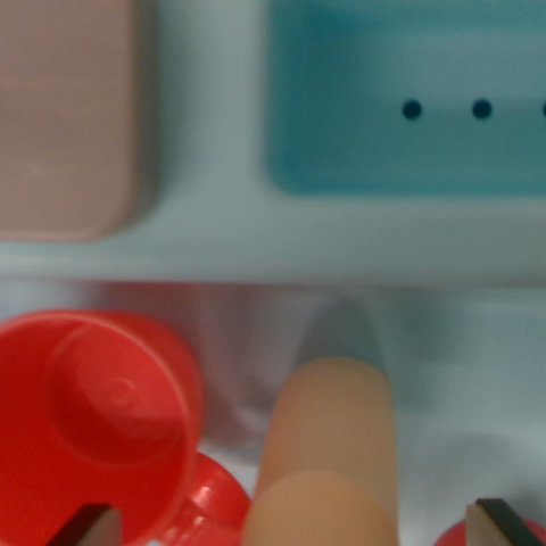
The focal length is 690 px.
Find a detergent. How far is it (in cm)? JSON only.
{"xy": [328, 438], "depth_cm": 13.3}
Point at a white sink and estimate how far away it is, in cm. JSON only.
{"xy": [519, 377], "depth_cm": 18.9}
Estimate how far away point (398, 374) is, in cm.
19.0
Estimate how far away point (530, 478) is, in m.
0.192
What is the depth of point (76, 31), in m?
0.109
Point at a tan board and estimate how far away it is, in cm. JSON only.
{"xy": [31, 114], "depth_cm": 11.1}
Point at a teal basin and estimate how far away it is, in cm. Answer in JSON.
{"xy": [463, 171], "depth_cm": 16.5}
